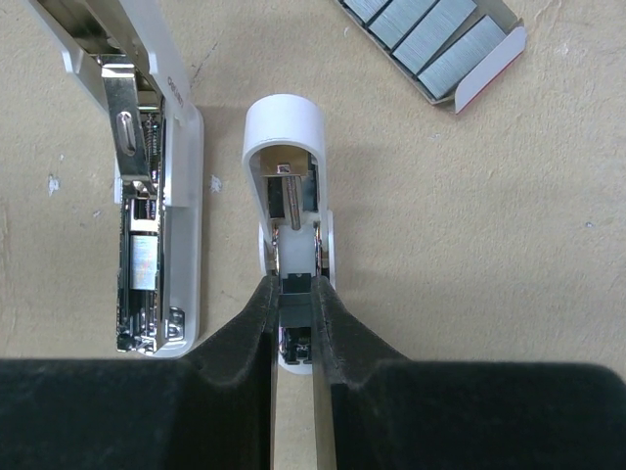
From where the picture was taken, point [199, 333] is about eighteen centimetres away.
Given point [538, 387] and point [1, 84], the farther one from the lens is point [1, 84].
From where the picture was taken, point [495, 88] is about seventeen centimetres away.
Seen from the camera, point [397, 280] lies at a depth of eighteen centimetres.
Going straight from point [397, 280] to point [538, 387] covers fourteen centimetres.
